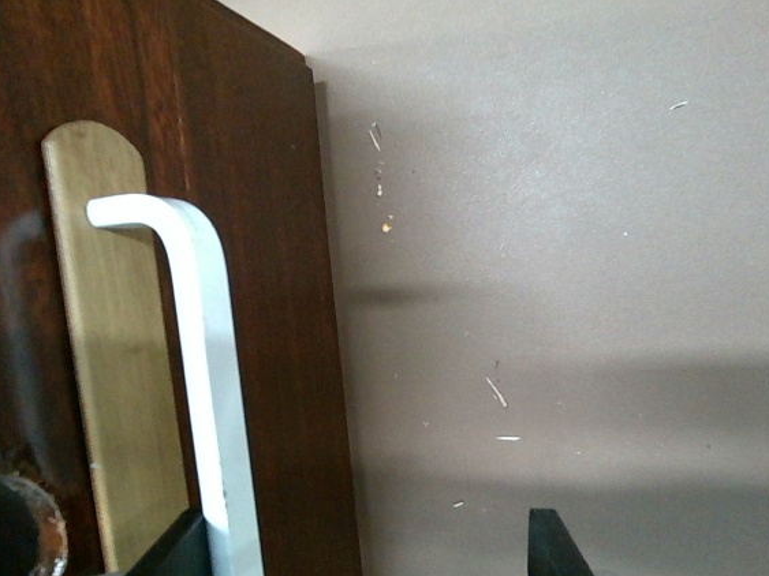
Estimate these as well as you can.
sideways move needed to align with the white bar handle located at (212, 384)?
0.040 meters to the left
